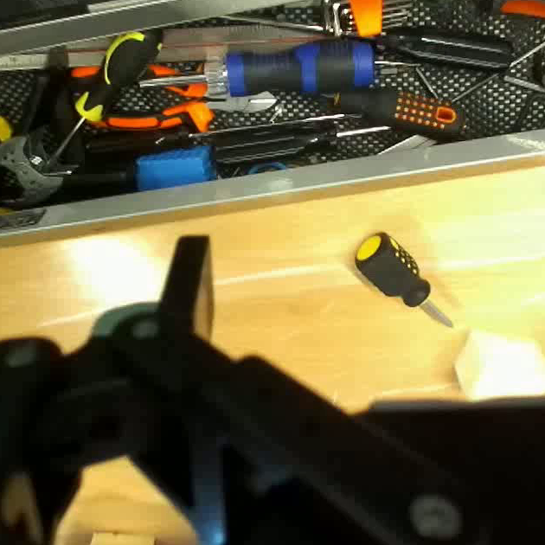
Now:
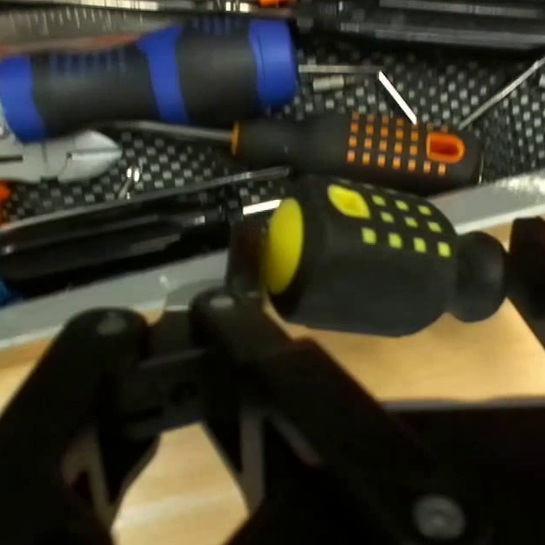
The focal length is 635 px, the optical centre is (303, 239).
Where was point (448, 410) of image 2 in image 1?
on the gripper
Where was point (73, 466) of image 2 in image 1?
on the gripper
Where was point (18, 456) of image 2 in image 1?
on the gripper
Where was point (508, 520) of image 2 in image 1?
on the gripper
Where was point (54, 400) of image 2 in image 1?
on the gripper
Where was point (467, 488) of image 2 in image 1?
on the gripper
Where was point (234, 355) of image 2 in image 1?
on the gripper
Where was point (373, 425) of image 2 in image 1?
on the gripper
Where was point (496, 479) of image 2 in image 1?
on the gripper
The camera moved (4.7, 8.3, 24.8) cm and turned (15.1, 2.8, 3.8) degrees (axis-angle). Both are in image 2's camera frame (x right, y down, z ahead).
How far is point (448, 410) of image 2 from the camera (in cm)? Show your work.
Same point in image 1: it moves with the camera, so can't triangulate
Estimated depth ≈ 9.5 cm
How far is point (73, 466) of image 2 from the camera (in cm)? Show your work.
Same point in image 1: it moves with the camera, so can't triangulate
Estimated depth ≈ 8.5 cm
